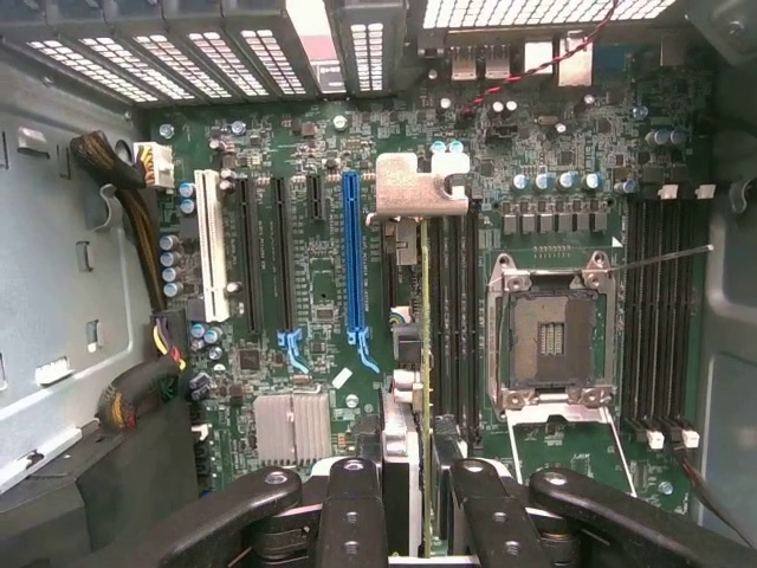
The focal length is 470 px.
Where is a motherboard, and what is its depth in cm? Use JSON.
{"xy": [563, 349], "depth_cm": 27.8}
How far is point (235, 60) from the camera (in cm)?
19.9
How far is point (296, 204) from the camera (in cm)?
27.1
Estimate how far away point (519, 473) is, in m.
0.280
